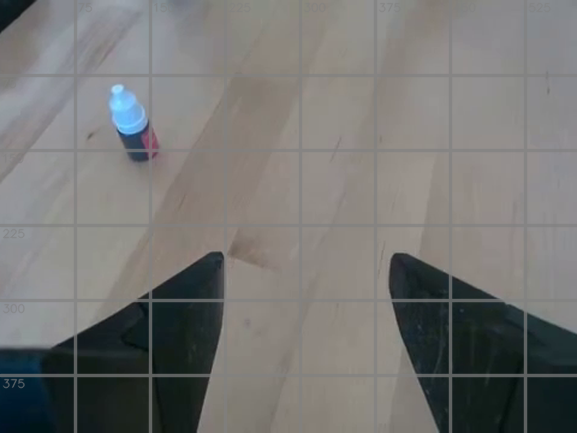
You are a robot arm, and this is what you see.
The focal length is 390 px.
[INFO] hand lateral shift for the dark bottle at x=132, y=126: Left by 8.3 cm
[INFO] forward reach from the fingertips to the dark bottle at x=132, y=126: 11.2 cm
